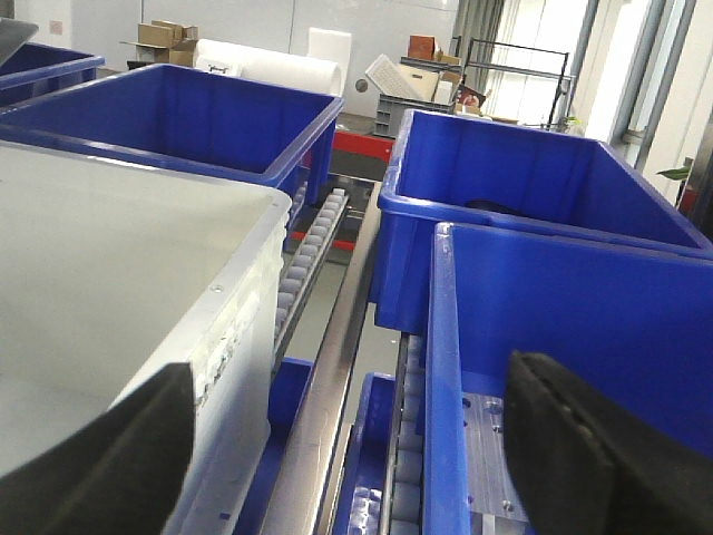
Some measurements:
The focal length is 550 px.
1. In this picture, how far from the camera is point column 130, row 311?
approx. 449 mm
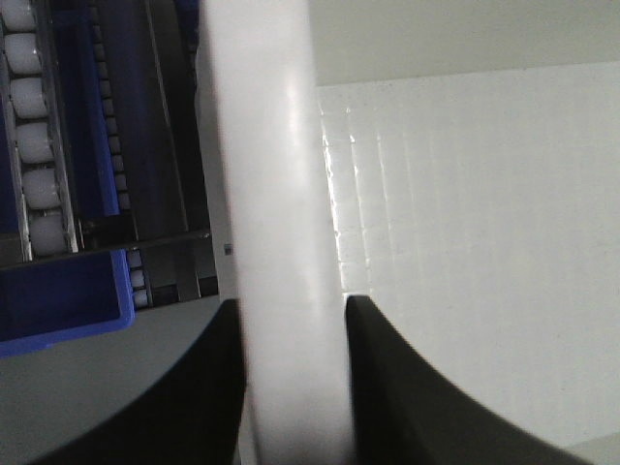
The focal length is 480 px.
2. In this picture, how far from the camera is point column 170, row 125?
approx. 367 mm
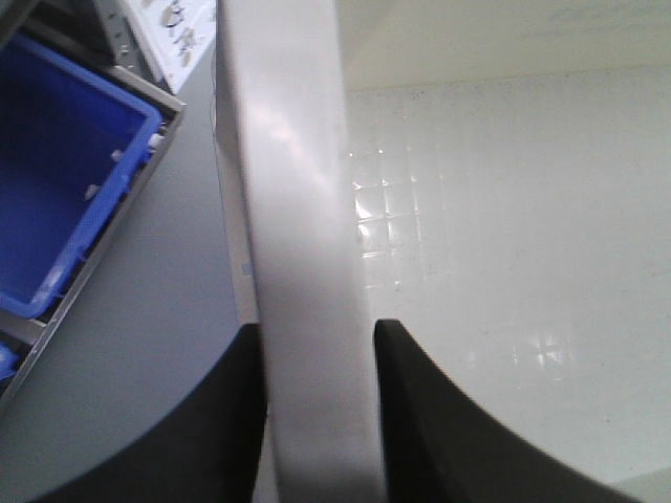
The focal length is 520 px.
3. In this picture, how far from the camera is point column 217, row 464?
approx. 67 mm
